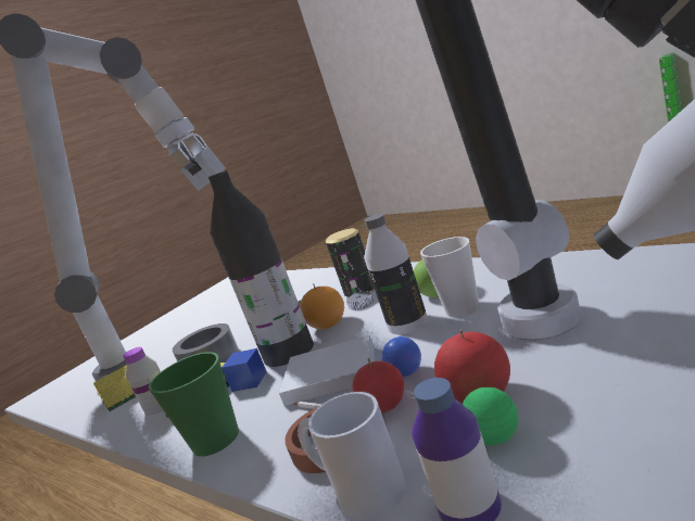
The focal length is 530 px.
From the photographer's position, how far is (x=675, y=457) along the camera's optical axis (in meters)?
0.44

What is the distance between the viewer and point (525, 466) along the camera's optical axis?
1.586 feet

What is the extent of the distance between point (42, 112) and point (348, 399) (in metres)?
0.74

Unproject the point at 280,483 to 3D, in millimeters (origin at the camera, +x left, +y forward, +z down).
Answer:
(72, 572, 240)

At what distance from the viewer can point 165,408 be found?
0.65 m

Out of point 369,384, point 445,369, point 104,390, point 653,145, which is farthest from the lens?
point 104,390

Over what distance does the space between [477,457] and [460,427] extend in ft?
0.10

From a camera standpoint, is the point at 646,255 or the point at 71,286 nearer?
the point at 646,255

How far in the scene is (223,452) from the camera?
667mm

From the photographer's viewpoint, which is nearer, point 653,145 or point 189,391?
point 653,145

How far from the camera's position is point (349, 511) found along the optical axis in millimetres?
491

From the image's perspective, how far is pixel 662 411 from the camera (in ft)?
1.61

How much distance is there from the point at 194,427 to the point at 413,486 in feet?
0.95

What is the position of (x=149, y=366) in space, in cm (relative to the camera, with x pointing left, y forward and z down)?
(30.5, 82.1, 16.3)

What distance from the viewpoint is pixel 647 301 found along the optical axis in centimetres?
67.7

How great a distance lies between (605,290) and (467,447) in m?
0.43

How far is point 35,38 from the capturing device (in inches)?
33.88
